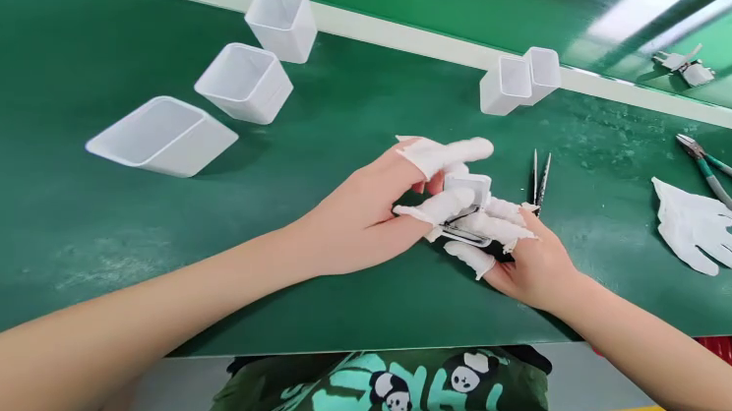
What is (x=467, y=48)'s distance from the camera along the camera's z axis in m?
0.270

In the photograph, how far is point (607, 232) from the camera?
0.276m

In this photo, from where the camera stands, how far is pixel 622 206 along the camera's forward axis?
0.279m

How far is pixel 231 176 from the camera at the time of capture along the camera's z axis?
297mm

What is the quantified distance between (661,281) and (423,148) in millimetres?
325

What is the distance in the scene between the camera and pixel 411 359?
322mm

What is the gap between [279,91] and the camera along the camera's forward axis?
274 millimetres

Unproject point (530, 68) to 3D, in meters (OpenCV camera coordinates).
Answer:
(0.145, -0.168, 0.235)

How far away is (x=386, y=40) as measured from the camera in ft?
0.924

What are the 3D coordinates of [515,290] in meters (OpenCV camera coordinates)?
(0.111, 0.088, 0.229)

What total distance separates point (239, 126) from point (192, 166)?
0.057m

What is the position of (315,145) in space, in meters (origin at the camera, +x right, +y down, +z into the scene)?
(-0.041, -0.070, 0.289)

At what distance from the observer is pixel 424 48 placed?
0.907 feet

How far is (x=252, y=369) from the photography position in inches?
17.44
